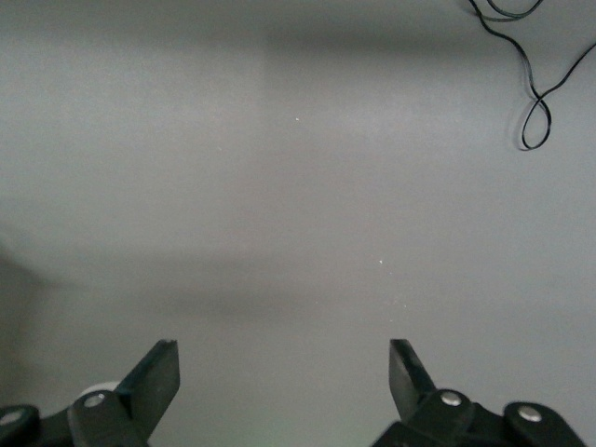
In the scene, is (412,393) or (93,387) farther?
(93,387)

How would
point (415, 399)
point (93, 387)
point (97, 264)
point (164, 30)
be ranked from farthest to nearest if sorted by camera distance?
point (93, 387), point (97, 264), point (164, 30), point (415, 399)

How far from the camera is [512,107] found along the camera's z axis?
0.525 metres

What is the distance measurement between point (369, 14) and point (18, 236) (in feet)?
2.181

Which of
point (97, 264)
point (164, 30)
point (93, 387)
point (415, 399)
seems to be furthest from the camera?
point (93, 387)

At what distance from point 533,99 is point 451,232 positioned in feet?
0.739

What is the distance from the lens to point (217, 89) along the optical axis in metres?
0.543

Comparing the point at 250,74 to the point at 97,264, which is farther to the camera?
the point at 97,264

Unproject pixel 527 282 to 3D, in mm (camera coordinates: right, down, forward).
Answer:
(361, 92, 569)

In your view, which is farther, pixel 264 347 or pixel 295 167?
pixel 264 347

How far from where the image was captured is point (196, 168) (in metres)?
0.565

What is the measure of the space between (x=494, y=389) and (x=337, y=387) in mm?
264

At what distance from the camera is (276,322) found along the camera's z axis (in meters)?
0.603

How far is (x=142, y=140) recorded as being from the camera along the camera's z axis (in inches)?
22.13

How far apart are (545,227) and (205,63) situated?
57.6 centimetres

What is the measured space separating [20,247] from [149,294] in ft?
0.764

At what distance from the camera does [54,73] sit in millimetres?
551

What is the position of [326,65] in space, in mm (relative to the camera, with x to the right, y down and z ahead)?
(38, -235, 529)

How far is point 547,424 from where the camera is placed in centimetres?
9.1

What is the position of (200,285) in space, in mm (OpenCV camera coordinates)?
(-166, 101, 599)

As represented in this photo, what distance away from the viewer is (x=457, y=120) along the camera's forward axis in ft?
1.745

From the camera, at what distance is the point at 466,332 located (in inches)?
23.17

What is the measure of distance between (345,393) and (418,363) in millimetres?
548
